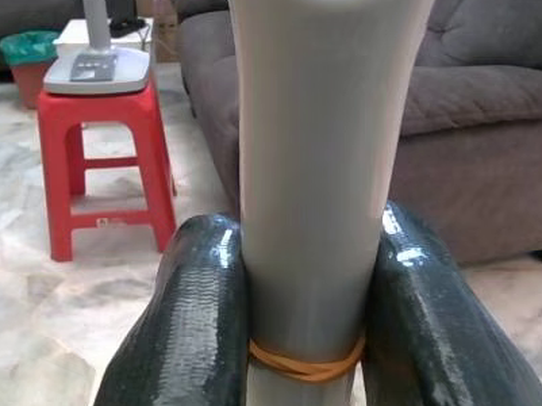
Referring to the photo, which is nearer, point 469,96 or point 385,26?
point 385,26

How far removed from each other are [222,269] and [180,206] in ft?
4.984

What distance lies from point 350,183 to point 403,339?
0.020m

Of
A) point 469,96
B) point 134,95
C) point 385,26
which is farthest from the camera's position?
point 134,95

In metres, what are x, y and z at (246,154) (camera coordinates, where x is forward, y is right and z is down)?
(0.073, -0.003, -0.006)

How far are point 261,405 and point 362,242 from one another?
0.118 feet

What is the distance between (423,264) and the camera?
7.6 cm

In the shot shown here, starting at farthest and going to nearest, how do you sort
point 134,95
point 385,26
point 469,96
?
1. point 134,95
2. point 469,96
3. point 385,26

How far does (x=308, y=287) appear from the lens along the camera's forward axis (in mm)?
77

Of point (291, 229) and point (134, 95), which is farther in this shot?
point (134, 95)

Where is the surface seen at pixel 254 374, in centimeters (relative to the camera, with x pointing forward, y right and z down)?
(8.9, -0.3, 2.8)

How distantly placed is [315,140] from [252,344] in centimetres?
3.7

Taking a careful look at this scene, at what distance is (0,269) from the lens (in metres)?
1.323

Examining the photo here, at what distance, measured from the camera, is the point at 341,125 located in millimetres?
65

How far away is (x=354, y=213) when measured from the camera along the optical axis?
0.072 meters

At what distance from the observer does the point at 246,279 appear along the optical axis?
0.263 ft

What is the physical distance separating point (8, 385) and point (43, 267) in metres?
0.355

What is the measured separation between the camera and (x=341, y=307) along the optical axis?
80 mm

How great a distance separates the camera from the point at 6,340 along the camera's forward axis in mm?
1134

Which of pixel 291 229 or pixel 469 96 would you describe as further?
pixel 469 96

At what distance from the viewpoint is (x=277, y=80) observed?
6.4cm

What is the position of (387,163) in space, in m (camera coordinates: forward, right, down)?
(0.073, 0.015, -0.005)
